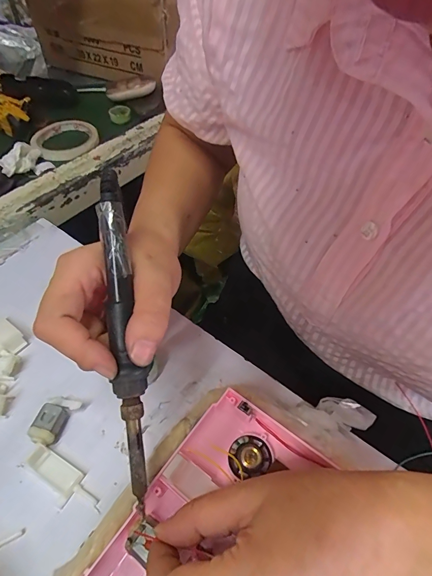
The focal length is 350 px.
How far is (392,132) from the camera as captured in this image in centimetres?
19.3

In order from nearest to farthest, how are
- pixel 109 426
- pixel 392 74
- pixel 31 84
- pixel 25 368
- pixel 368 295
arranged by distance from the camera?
pixel 392 74 → pixel 368 295 → pixel 109 426 → pixel 25 368 → pixel 31 84

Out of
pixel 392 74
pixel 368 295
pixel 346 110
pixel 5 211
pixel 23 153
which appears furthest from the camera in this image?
pixel 23 153

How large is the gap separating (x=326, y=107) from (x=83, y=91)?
0.569m

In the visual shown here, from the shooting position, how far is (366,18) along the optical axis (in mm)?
144

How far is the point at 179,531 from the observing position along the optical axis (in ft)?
0.584

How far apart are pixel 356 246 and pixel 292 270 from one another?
0.159 ft

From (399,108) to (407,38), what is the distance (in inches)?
1.68

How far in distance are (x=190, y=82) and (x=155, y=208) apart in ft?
0.350

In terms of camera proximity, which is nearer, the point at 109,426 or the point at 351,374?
the point at 109,426

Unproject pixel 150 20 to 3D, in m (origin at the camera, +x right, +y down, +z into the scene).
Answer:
(-0.103, -0.418, 0.544)

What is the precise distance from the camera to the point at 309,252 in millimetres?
242

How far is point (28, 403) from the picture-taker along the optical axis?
0.287 metres

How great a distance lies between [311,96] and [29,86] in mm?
561

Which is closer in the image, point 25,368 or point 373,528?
point 373,528

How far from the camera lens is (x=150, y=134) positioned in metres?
0.528

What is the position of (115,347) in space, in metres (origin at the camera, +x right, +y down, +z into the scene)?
(-0.057, 0.034, 0.198)

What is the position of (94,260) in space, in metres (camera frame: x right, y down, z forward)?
(-0.071, -0.016, 0.205)

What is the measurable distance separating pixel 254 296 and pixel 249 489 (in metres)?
0.307

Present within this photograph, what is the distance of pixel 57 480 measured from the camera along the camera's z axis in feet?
0.819

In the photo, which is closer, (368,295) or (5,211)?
(368,295)

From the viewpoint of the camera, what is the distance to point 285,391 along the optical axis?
293mm

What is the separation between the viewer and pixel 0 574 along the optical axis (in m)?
0.218
